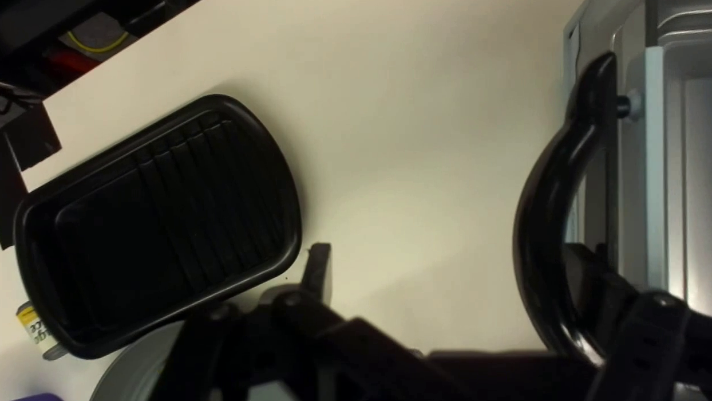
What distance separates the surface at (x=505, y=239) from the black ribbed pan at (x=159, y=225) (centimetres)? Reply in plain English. Approximately 29.5 centimeters.
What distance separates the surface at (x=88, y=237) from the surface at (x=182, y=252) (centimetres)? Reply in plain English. Approximately 9.5 centimeters.
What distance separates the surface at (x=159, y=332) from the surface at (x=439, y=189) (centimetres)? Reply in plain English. Approximately 25.5 centimeters.
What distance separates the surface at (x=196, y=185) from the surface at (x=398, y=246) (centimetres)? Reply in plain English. Approximately 18.2 centimeters.
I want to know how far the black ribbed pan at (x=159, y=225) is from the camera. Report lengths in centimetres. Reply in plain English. The depth is 37.5 centimeters.
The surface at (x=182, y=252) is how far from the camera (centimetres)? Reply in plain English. That's 37.1 centimeters.
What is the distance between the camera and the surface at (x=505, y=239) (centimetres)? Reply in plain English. 32.5 centimeters or so.
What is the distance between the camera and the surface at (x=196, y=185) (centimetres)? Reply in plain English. Roughly 36.8 centimeters from the viewpoint.
